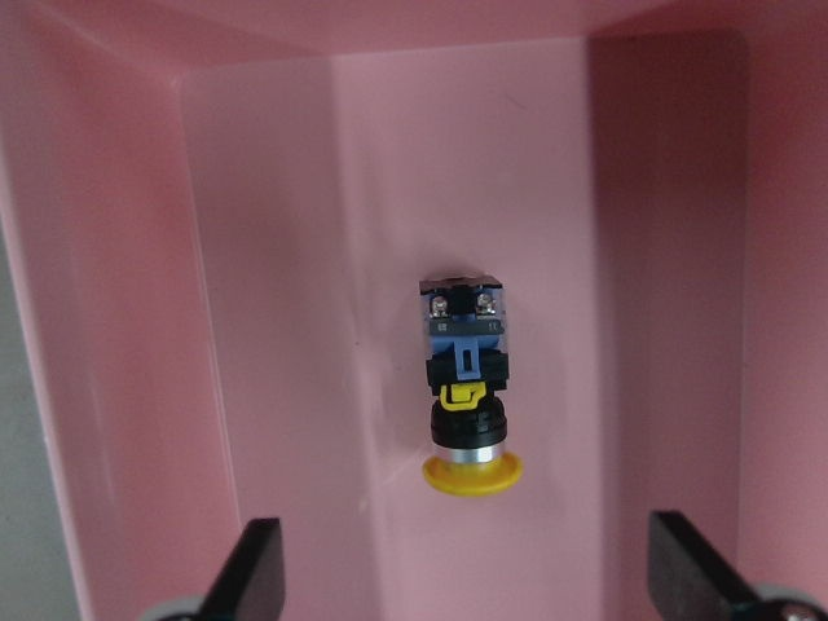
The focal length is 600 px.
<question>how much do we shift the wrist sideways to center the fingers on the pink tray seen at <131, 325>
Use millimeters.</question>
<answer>It comes to 104 mm to the left.</answer>
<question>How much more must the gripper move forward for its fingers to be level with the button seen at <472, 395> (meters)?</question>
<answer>I'd say 0.054 m.</answer>
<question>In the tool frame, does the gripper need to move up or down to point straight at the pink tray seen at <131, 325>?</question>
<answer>You'd move up.</answer>
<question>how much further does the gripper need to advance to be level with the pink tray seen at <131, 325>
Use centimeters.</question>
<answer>3.8 cm in the pointing direction.</answer>
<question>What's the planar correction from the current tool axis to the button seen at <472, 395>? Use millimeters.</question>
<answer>Move 7 mm to the right and 23 mm up.</answer>
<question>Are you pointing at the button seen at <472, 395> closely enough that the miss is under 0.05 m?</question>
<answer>yes</answer>
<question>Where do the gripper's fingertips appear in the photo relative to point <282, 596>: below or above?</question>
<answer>The gripper's fingertips appear above point <282, 596> in the photo.</answer>
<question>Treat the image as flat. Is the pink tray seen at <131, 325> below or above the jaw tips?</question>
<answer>The pink tray seen at <131, 325> appears above the jaw tips in the image.</answer>
